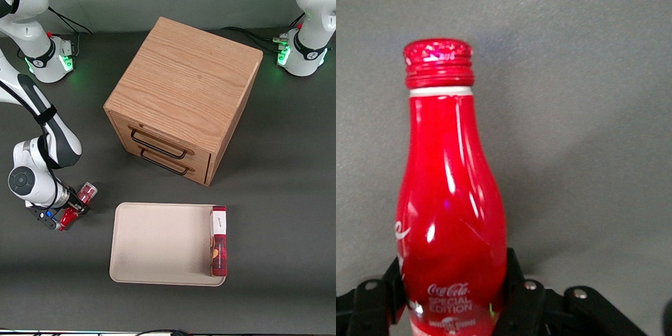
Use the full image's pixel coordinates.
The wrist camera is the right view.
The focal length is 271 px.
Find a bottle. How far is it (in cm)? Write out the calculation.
Pixel: (447, 190)
Edge pixels: (400, 189), (497, 186)
Size in the image = √((497 − 400)² + (189 − 186)²) = 97 px
True size ≈ 3.9 cm
Depth = focal length × true size ÷ size in the image = 271 × 3.9 ÷ 97 = 10.9 cm
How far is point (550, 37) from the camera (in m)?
0.123
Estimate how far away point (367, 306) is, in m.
0.091
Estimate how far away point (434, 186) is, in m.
0.101
